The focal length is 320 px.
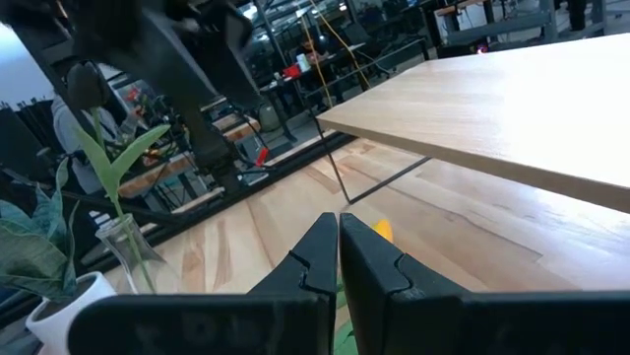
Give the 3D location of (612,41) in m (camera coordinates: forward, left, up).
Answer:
(0.252, -0.237, 0.105)

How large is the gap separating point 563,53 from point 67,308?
0.607 metres

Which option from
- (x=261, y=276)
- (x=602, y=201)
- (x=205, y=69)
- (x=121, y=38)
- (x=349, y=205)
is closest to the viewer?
(x=602, y=201)

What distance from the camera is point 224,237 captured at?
0.577 metres

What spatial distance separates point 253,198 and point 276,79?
3528 mm

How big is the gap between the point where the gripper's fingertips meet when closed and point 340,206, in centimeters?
39.9

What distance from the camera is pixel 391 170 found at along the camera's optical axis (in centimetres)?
54.2

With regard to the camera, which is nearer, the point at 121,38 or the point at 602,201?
the point at 602,201

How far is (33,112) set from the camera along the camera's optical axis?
10.559 feet

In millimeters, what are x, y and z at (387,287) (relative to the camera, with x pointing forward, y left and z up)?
(62, -14, -22)

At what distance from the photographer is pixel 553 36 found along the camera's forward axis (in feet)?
8.642

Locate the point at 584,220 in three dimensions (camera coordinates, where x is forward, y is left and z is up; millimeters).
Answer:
(296, -253, -43)

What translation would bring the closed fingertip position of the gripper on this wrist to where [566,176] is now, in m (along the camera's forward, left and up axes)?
(0.029, -0.100, 0.018)

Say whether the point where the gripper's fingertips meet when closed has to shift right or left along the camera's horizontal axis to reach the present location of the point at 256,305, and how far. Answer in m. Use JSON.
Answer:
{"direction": "left", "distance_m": 0.017}

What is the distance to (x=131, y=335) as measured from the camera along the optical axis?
34 mm

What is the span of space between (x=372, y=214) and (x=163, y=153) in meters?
1.562

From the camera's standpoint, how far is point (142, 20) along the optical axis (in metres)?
0.178

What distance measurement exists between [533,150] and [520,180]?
1.9 cm

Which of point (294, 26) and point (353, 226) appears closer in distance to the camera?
point (353, 226)

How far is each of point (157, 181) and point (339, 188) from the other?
4.304 ft

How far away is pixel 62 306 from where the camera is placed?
42.4 centimetres

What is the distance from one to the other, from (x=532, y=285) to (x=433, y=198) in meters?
0.174

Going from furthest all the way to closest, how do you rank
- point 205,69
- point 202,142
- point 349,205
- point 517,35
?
point 517,35, point 202,142, point 349,205, point 205,69

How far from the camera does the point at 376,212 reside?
0.447m

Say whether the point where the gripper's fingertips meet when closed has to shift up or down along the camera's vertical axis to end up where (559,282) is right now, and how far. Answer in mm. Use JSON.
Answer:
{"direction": "down", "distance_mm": 67}

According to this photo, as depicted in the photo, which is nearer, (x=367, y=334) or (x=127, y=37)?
(x=367, y=334)

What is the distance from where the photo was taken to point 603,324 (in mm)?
35
